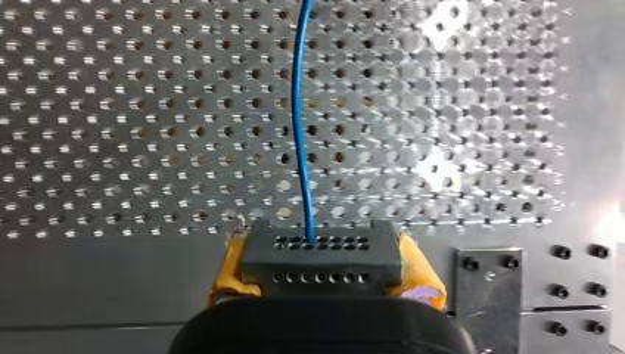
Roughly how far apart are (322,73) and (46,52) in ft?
0.62

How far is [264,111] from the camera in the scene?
314 mm

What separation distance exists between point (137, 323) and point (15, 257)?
9.7 centimetres

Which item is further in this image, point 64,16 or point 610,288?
point 610,288

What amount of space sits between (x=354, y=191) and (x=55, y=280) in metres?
0.22

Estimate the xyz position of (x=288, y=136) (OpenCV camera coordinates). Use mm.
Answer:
(-19, -38, 316)

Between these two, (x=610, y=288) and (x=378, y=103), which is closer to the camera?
(x=378, y=103)

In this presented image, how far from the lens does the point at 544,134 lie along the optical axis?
0.33m

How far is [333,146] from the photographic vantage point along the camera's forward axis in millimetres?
319

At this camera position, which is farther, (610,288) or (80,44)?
(610,288)

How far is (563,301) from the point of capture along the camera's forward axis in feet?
1.12

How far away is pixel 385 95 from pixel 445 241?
0.12m

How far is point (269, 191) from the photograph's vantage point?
320 mm

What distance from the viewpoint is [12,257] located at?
31.6 centimetres

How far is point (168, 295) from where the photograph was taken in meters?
0.33

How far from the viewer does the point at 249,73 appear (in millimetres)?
311

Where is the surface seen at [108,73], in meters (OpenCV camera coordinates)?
(-0.142, -0.080, 0.308)

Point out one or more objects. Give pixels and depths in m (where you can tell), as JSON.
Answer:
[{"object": "grey connector", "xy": [320, 258]}, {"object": "blue cable", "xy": [298, 111]}, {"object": "perforated table", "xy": [111, 111], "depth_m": 0.308}]
